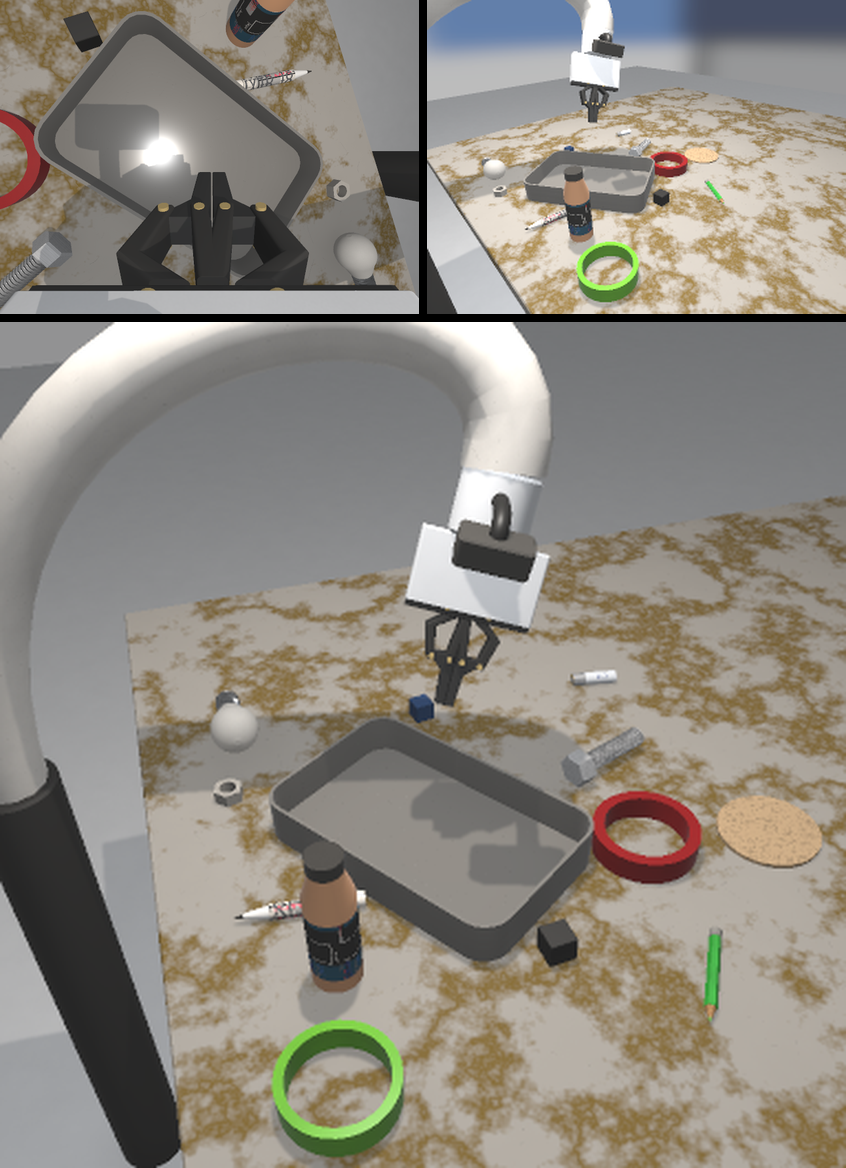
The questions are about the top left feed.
[request] Find the depth of the cube @ (x=83, y=31).
[reply] approx. 0.233 m
[request] What's the camera's distance to the bolt @ (x=43, y=256)?
[reply] approx. 0.223 m
[request] So how far away from us is the tray @ (x=173, y=130) in this picture?
[reply] approx. 0.277 m
[request] What is the distance between the camera and the surface at (x=29, y=215)?
[reply] approx. 0.246 m
